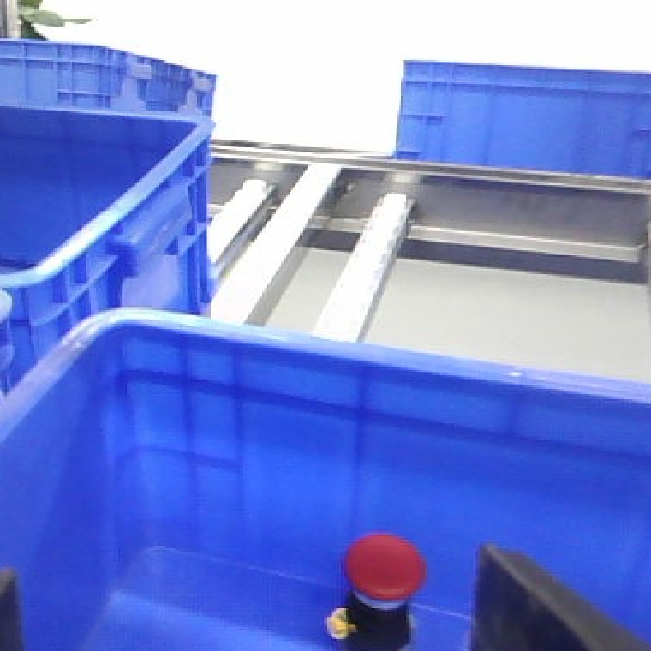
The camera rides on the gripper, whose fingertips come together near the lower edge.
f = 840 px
Is the red button located at (384,564) within a radius of 6 inches around the gripper fingertips? no
